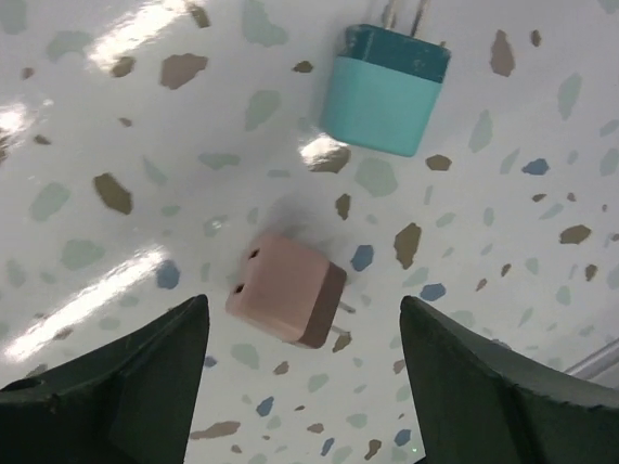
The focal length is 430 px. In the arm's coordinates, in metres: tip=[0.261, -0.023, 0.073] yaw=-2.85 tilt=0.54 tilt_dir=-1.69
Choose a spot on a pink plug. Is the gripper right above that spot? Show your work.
Pink plug: pixel (288, 293)
Going straight down, the gripper lands at: (280, 257)
Gap right in the picture ≈ 0.003 m
Gap up in the picture ≈ -0.015 m
Picture right, in the arm's axes = (cos(yaw), sin(yaw)) = (cos(-2.85), sin(-2.85)) = (-0.958, -0.287)
Picture up, in the arm's axes = (-sin(yaw), cos(yaw)) = (0.287, -0.958)
Move = gap right × picture right + gap up × picture up = 0.003 × (-0.958, -0.287) + (-0.015) × (0.287, -0.958) = (-0.007, 0.014) m
New position = tip + move = (0.261, -0.023) + (-0.007, 0.014) = (0.254, -0.009) m
Length of the move = √((-0.007)² + 0.014²) = 0.016 m
Lined up (within 0.02 m)? 0.016 < 0.02, so yes
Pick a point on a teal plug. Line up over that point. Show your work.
Teal plug: pixel (387, 78)
Going straight down, the gripper lands at: (280, 257)
Gap right in the picture ≈ 0.043 m
Gap up in the picture ≈ 0.075 m
Picture right, in the arm's axes = (cos(yaw), sin(yaw)) = (cos(-2.85), sin(-2.85)) = (-0.958, -0.287)
Picture up, in the arm's axes = (-sin(yaw), cos(yaw)) = (0.287, -0.958)
Move = gap right × picture right + gap up × picture up = 0.043 × (-0.958, -0.287) + 0.075 × (0.287, -0.958) = (-0.020, -0.084) m
New position = tip + move = (0.261, -0.023) + (-0.020, -0.084) = (0.241, -0.107) m
Length of the move = √((-0.020)² + (-0.084)²) = 0.086 m
Lined up before the move (within 0.02 m)? 0.086 ≥ 0.02, so no
